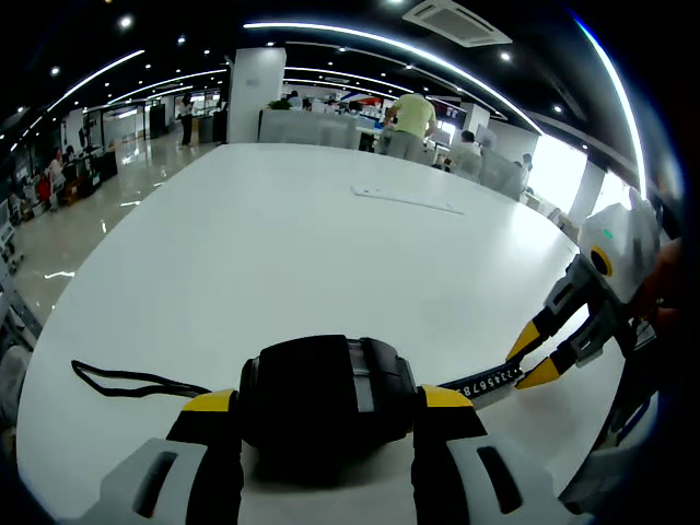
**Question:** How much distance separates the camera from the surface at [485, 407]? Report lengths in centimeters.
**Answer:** 14.8 centimeters.

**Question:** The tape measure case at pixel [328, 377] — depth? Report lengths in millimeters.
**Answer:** 70 millimeters.

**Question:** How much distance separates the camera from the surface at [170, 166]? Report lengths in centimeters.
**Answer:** 272.7 centimeters.

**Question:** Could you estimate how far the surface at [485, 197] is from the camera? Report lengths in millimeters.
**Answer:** 808 millimeters.

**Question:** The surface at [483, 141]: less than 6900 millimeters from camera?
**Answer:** Yes.

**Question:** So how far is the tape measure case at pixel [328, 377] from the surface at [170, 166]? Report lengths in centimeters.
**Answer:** 423.1 centimeters.

